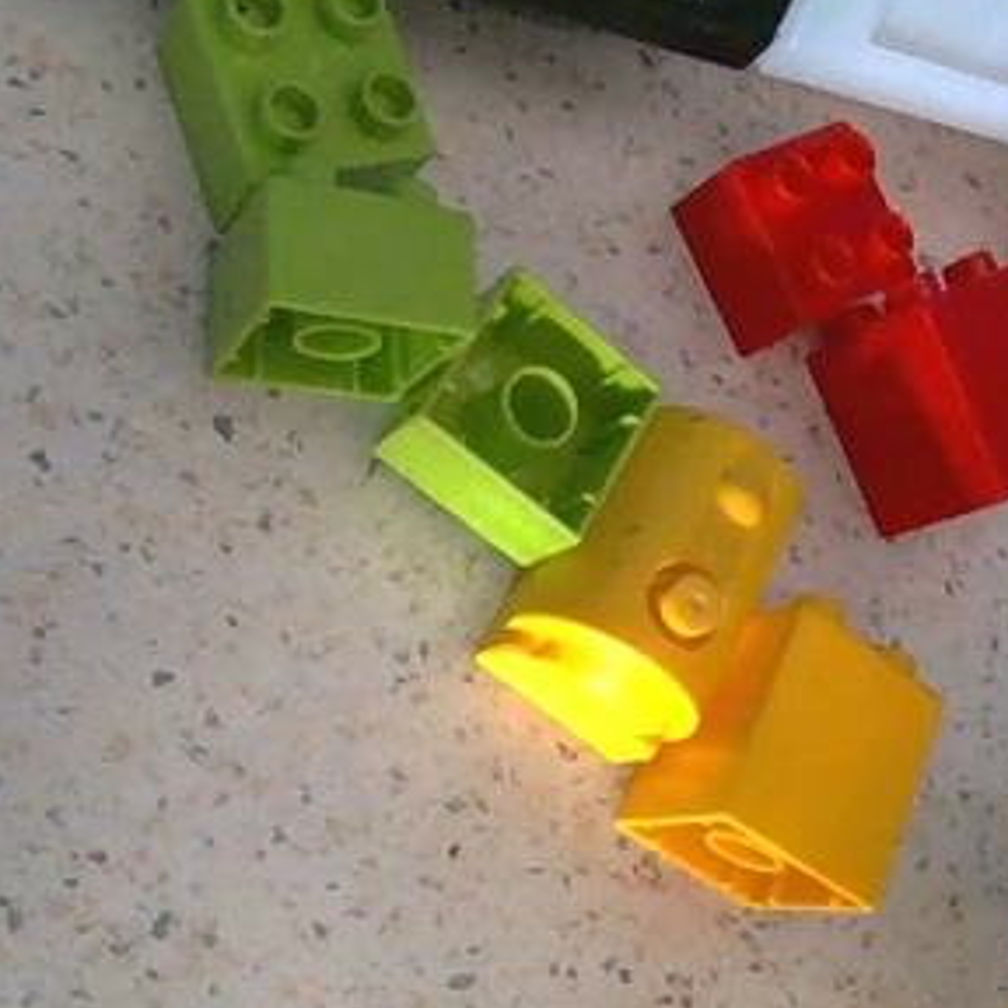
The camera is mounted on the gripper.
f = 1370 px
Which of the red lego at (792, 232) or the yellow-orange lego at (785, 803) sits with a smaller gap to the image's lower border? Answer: The yellow-orange lego
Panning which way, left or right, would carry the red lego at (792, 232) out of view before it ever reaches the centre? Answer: Left
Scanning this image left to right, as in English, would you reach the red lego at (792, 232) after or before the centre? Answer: After
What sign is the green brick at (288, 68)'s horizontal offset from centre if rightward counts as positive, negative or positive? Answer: Negative
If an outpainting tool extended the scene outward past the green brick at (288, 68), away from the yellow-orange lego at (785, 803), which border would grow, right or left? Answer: Left
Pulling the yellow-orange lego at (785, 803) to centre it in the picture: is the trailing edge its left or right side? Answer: Right
